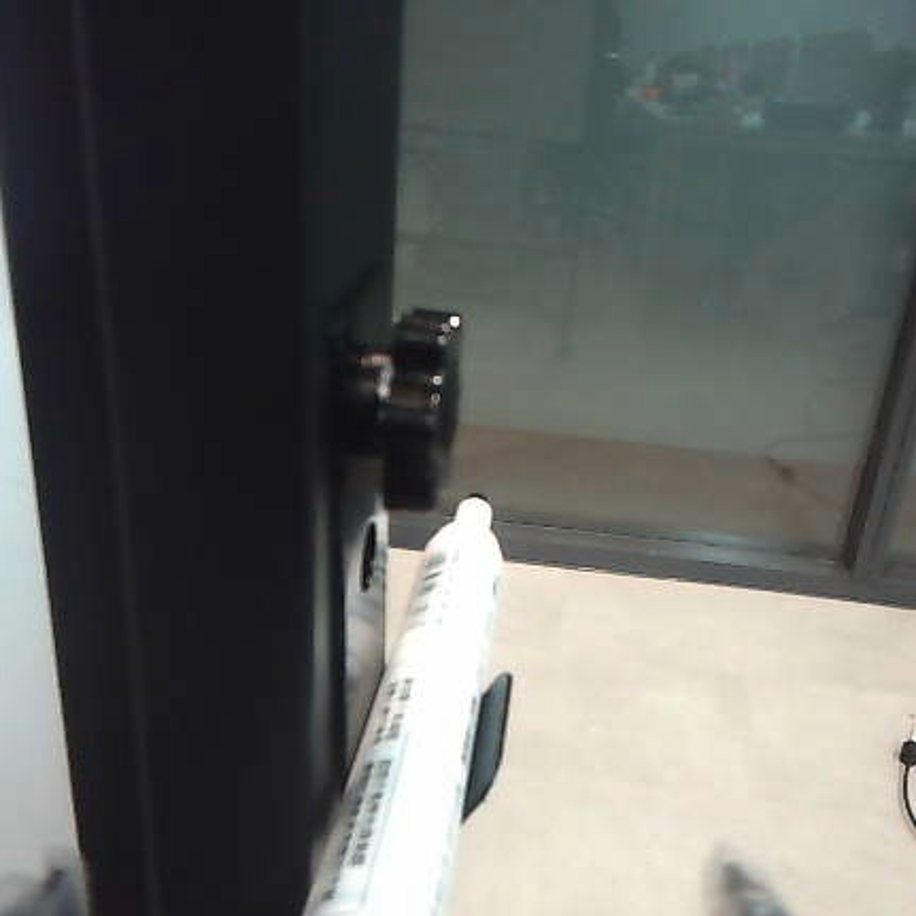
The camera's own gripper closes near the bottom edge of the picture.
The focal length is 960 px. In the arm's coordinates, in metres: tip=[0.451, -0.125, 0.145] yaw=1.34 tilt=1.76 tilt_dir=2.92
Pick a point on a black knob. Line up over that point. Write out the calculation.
Black knob: at (402, 404)
Where the gripper would land: (395, 906)
Gap right in the picture: about -0.004 m
Gap up in the picture: about 0.017 m
Picture right, in the arm's axes = (cos(yaw), sin(yaw)) = (cos(1.34), sin(1.34)) = (0.229, 0.973)
Picture up, in the arm's axes = (-sin(yaw), cos(yaw)) = (-0.973, 0.229)
Move = gap right * picture right + gap up * picture up = -0.004 * (0.229, 0.973) + 0.017 * (-0.973, 0.229) = (-0.017, 0.000) m
Goal = tip + move = (0.451, -0.125) + (-0.017, 0.000) = (0.434, -0.125) m
Length of the move = sqrt((-0.017)^2 + 0.000^2) = 0.017 m
Lined up already (within 0.02 m)? 0.017 < 0.02, so yes
